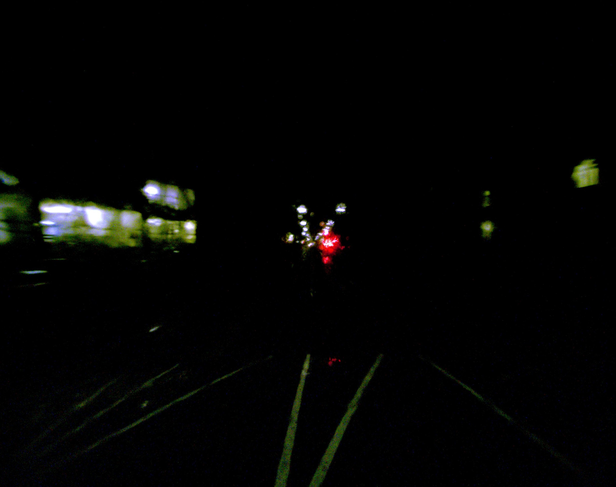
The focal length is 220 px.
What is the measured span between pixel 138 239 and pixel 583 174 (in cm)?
3439

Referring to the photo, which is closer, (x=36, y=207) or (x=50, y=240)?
(x=36, y=207)

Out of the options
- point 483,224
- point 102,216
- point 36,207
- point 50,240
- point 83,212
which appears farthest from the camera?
point 483,224

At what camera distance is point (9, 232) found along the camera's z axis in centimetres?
1186

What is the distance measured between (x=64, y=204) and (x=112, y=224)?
2429 mm

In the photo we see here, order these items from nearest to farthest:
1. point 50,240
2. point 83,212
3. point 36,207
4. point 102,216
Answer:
point 36,207
point 50,240
point 83,212
point 102,216

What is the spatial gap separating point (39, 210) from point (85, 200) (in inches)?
115

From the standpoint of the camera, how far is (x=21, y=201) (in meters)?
11.6

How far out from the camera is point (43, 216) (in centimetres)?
1086

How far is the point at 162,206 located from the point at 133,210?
19.4 ft

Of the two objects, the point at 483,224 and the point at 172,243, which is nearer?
the point at 172,243

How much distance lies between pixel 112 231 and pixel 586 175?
1316 inches

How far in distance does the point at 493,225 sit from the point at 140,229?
33224 millimetres

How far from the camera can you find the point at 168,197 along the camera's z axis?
71.3ft

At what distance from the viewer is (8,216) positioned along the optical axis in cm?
1187

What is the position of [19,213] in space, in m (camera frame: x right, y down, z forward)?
(-16.26, -1.84, 12.14)

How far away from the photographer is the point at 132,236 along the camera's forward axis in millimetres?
16175

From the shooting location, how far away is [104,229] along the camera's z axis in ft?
47.0

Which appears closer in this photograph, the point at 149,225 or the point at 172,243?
the point at 149,225

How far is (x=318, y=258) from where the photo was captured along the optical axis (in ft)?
77.2

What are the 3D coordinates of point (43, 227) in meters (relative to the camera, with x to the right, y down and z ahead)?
(-13.33, -0.94, 10.86)

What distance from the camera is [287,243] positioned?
56858 mm

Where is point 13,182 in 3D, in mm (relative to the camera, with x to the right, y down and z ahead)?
(-13804, -2955, 10097)
